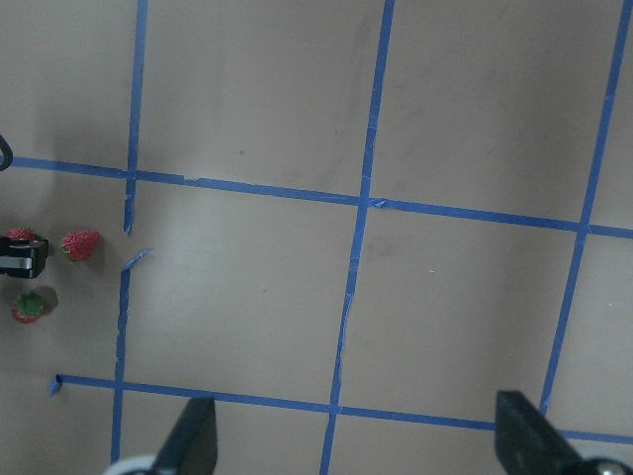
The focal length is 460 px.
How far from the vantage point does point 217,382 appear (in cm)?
51.6

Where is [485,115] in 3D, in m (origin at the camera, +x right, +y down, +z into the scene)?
(0.171, -0.126, 0.469)

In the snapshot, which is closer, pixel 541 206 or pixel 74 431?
pixel 541 206

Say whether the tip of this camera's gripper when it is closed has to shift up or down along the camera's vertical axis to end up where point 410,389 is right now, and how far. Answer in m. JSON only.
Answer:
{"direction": "down", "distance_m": 0.112}

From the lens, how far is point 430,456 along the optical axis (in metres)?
0.532

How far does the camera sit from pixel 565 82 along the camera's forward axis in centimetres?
46.3

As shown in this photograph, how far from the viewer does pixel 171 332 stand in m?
0.506

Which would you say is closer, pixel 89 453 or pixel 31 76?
pixel 31 76

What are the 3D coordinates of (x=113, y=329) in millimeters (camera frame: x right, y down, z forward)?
(-226, 99, 506)

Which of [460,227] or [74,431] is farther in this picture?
[74,431]

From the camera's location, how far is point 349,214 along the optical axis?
1.593 feet

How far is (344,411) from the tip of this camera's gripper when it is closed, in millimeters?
388

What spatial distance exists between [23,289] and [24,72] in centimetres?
22.8

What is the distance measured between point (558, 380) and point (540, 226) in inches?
7.04

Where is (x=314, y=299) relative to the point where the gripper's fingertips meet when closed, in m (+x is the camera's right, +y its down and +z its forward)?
(-0.016, 0.008, 0.340)

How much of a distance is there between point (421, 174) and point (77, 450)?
0.500 metres

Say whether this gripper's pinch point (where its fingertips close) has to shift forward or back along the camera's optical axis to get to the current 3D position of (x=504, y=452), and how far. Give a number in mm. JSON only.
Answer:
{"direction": "back", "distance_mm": 22}

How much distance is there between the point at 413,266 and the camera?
495 mm

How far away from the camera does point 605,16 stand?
45.2 centimetres

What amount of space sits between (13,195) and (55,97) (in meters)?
0.113

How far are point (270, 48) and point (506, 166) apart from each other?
0.270 m

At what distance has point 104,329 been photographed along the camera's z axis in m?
0.506

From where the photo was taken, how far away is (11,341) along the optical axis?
0.509 m

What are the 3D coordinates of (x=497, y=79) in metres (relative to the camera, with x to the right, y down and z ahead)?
(0.181, -0.161, 0.463)

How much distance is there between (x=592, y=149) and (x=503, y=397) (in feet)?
1.405
